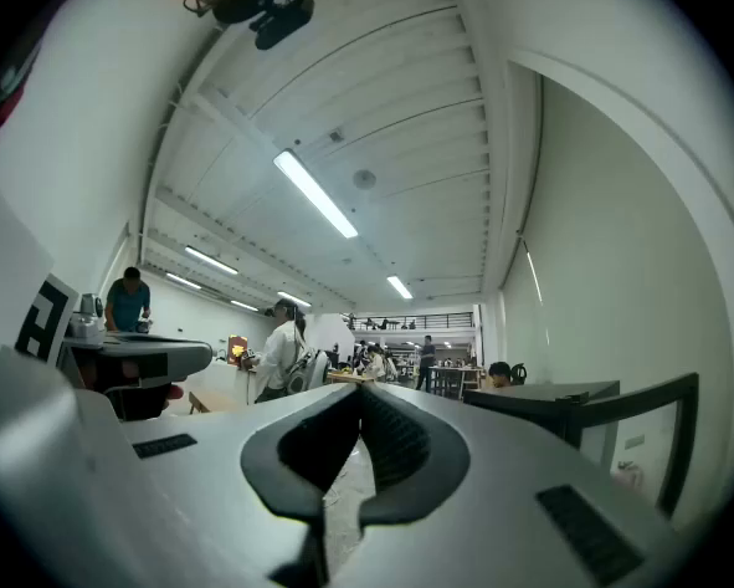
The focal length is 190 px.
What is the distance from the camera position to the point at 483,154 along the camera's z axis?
142.0cm

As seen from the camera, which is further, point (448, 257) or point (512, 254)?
point (448, 257)

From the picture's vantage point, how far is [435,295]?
470.6 cm

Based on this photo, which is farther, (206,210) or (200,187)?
(206,210)

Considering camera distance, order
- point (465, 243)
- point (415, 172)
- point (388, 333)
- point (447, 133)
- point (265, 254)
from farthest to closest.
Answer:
point (388, 333) > point (265, 254) > point (465, 243) > point (415, 172) > point (447, 133)

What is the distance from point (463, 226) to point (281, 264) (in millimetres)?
3515

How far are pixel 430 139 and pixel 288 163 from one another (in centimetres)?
129.9

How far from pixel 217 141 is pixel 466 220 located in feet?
10.460

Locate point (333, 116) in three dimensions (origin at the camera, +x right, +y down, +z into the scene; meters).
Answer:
(-0.279, -1.537, 1.225)

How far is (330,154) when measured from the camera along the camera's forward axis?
5.220ft

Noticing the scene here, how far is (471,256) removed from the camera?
311.9 cm

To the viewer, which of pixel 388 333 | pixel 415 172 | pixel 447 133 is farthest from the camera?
pixel 388 333

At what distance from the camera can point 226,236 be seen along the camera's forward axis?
9.027ft

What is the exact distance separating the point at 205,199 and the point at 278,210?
120.7 cm

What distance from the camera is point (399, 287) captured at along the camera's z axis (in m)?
3.749

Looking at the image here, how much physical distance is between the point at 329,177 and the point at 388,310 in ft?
11.781

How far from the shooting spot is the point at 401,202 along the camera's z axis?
7.048ft

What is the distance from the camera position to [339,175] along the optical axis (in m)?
1.834

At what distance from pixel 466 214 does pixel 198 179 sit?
143.07 inches

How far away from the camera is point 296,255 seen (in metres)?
3.478

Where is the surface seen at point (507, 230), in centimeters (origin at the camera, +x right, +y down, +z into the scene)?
(174.7, -76.9, 195.2)

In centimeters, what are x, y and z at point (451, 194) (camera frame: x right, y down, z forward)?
(101.1, -117.0, 195.9)

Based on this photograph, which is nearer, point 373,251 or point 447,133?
point 447,133
